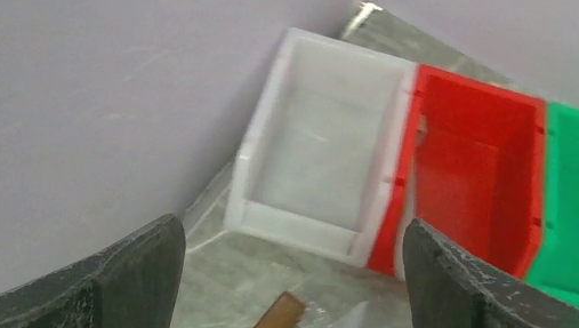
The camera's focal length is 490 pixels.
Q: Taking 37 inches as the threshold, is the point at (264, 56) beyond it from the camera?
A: no
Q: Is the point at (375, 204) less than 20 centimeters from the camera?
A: no
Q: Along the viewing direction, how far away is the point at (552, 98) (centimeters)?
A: It's about 52.8 centimeters away.
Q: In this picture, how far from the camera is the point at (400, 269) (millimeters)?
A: Somewhere near 381 millimeters.
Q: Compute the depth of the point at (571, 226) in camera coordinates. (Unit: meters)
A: Maybe 0.454 meters.
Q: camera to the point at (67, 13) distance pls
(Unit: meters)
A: 0.213 meters.
